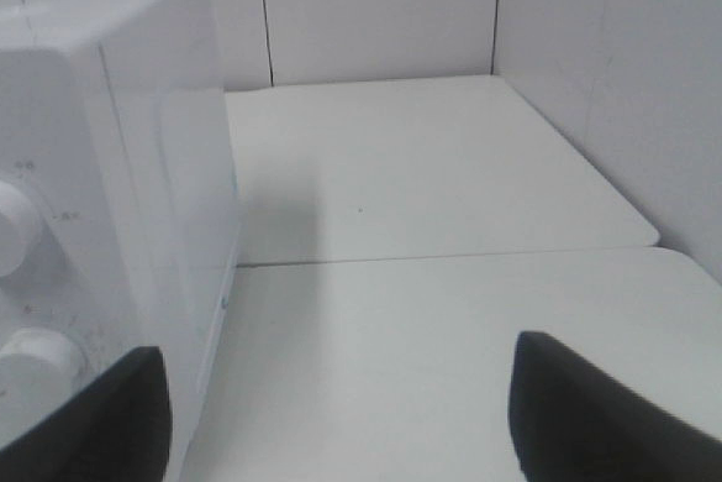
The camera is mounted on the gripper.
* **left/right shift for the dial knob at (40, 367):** Left by 12 cm.
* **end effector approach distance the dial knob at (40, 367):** 13 cm.
